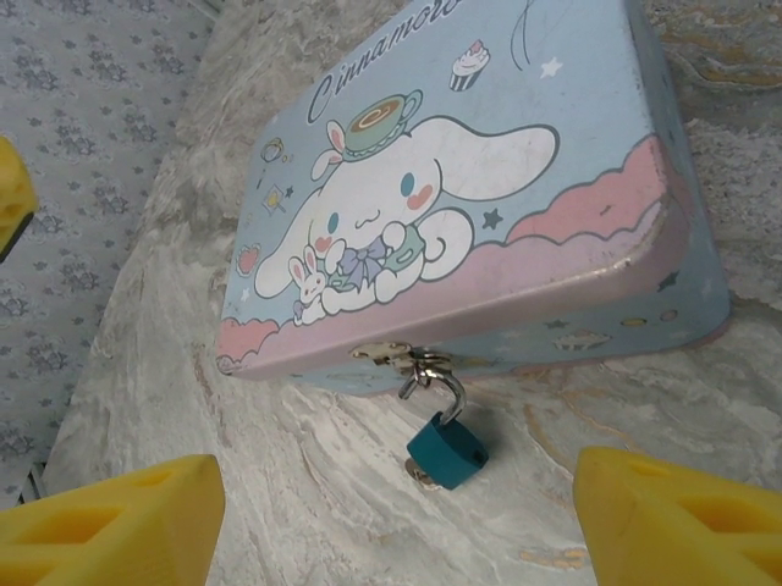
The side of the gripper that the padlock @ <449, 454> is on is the right.
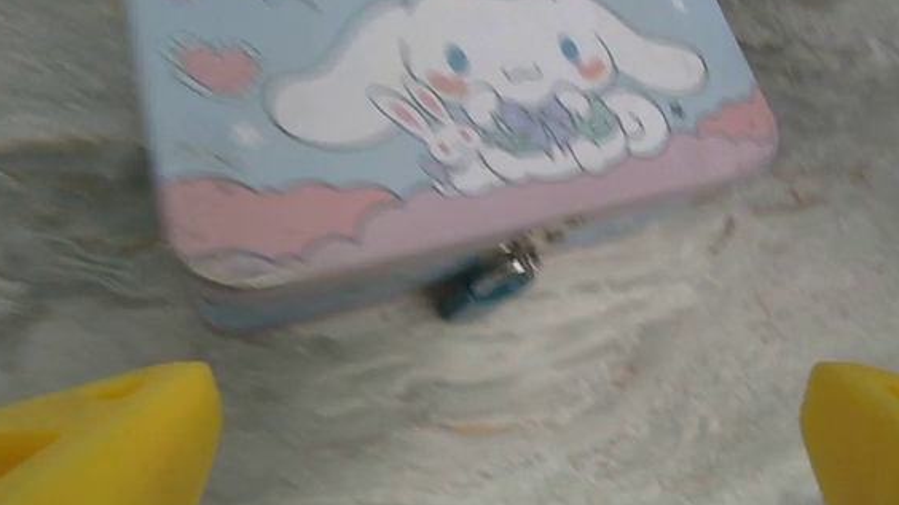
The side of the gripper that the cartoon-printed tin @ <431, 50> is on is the left.
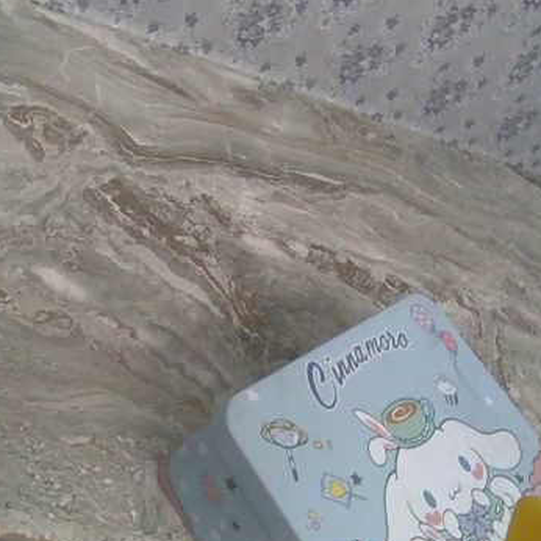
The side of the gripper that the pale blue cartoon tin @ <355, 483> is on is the right.
